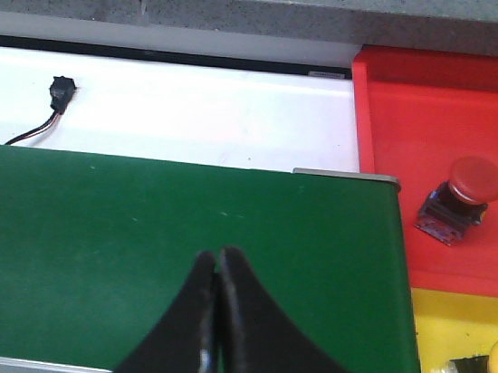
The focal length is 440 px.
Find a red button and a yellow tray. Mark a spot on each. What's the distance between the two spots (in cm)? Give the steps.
Red button: pixel (475, 182), depth ≈ 32.2 cm
Yellow tray: pixel (457, 325), depth ≈ 34.0 cm
Offset across the image ≈ 10.9 cm
Depth offset = 34.0 - 32.2 = 1.8 cm
Total distance = √(offset across the image² + depth offset²) = √(10.9² + 1.8²) = 11.0 cm
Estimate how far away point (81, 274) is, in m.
0.290
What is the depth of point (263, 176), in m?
0.332
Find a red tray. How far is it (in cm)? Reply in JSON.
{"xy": [431, 108], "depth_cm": 46.3}
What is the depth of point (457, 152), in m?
0.432
